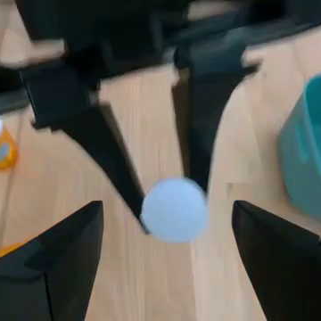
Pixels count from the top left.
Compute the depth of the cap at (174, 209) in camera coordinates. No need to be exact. ~5 inches
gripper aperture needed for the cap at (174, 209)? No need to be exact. ~1 inch
